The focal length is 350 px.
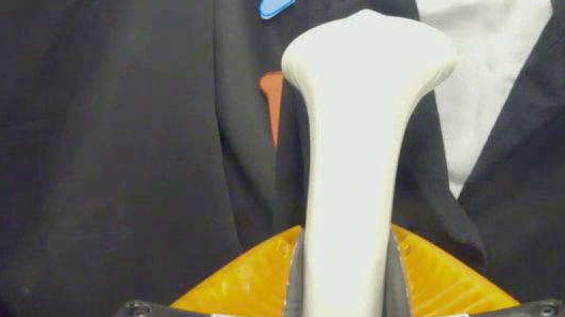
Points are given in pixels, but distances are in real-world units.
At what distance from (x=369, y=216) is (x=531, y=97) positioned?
0.544 ft

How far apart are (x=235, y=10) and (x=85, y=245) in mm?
814

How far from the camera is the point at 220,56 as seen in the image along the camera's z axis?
0.890 metres

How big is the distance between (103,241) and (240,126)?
20.05 inches

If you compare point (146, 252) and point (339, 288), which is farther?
point (146, 252)

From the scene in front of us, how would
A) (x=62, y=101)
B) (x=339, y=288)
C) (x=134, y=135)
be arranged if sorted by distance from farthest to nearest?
(x=134, y=135) → (x=62, y=101) → (x=339, y=288)

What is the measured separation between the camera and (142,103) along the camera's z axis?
787mm

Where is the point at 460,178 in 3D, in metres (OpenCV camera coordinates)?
(0.141, 0.024, 0.255)

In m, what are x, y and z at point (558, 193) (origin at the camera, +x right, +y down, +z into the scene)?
(0.199, 0.043, 0.197)

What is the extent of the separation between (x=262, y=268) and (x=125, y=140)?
755 mm

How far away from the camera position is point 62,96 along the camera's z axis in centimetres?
65.7

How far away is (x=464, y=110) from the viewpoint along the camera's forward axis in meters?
0.240

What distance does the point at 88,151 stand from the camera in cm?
71.8

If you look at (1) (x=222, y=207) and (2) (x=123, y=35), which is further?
(1) (x=222, y=207)

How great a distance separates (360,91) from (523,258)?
22.8cm

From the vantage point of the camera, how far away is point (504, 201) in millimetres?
228

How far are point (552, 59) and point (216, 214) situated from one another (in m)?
0.905

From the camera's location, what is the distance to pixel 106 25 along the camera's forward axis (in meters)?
0.686

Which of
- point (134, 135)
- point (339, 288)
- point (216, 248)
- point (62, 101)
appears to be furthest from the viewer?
point (216, 248)

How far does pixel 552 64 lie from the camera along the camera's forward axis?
0.552 ft

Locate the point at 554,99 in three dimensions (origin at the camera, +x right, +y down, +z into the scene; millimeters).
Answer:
(177, -36, 172)

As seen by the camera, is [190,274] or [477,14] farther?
[190,274]

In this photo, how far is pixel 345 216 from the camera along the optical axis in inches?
4.89
